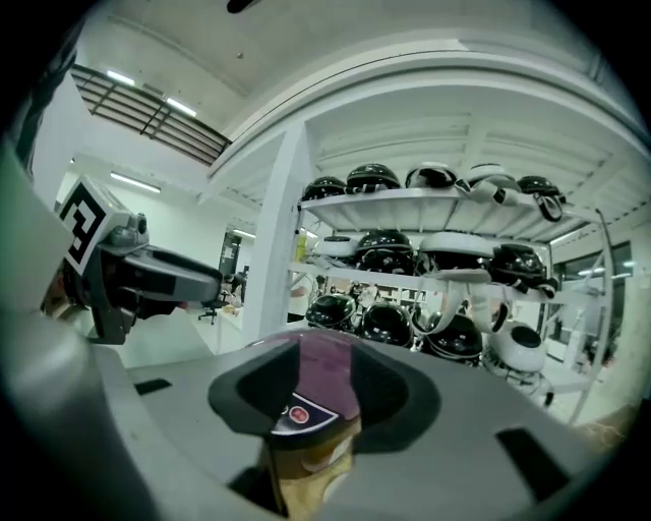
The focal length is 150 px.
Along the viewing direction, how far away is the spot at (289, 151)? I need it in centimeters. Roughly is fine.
102 centimeters
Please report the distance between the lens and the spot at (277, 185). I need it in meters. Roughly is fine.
1.00 meters
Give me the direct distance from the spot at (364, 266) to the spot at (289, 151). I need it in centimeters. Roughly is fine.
104 centimeters
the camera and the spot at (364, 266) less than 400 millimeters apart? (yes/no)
no
